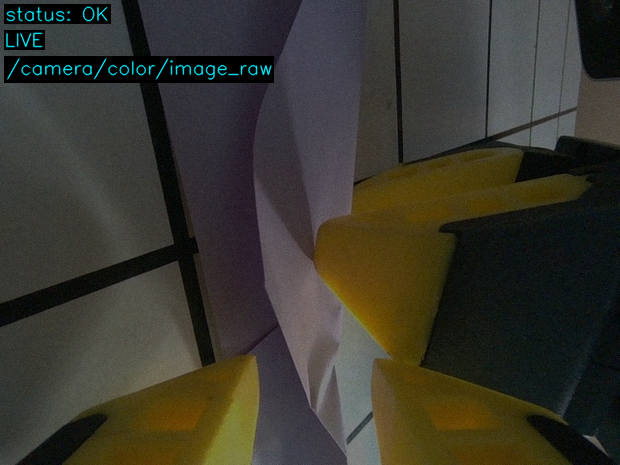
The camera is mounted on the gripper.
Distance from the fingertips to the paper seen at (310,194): 2 inches.
